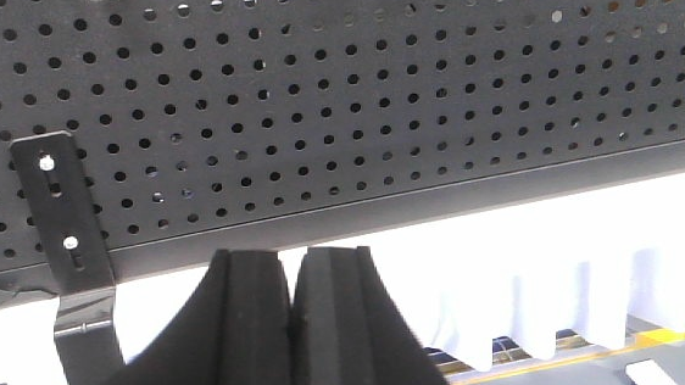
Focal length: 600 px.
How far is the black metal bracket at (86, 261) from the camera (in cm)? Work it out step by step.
Actual span ≈ 2.9 cm
Opposite edges: (52, 269), (108, 256)
Span in the image = √((108 - 52)² + (269 - 256)²) = 57 px
Distance from the camera = focal length · actual span / span in the image = 600 · 2.9 / 57 = 30.5 cm
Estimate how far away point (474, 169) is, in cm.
33.6
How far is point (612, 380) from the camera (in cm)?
126.3
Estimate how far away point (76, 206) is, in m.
0.301
